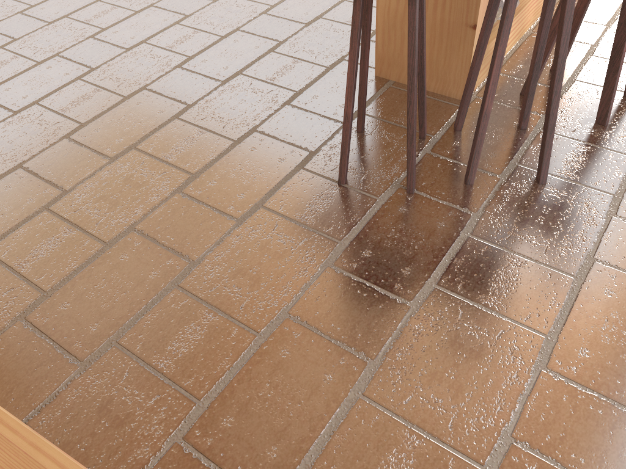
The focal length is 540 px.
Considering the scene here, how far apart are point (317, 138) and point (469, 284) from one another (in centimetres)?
109

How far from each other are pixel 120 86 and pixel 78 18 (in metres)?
1.12

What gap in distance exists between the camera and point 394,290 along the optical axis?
1.98m

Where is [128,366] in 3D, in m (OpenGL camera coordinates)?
(-0.62, -0.45, -1.83)

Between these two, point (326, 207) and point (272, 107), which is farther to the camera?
point (272, 107)

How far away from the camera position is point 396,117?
8.97 ft

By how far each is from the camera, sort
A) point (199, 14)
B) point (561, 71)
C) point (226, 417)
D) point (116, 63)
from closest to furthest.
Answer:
point (226, 417)
point (561, 71)
point (116, 63)
point (199, 14)

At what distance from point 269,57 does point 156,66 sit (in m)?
0.68

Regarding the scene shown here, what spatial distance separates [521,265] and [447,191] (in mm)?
476

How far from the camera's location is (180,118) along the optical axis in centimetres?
286

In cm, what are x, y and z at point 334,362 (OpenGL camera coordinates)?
(7, -42, -179)

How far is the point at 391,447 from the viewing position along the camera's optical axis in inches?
62.2

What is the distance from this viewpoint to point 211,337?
1887 mm

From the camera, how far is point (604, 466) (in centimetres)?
151

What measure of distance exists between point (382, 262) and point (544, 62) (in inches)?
54.9

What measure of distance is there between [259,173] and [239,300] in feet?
2.39

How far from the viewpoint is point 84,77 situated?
323 cm

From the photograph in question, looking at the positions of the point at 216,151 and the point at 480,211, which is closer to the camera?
the point at 480,211

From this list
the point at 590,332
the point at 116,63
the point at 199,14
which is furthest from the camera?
the point at 199,14

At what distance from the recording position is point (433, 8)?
2581 millimetres

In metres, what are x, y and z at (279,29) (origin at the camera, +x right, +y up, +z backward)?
(-0.22, 1.33, -3.51)

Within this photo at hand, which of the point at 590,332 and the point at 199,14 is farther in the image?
the point at 199,14

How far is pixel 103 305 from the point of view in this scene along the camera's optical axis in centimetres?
202
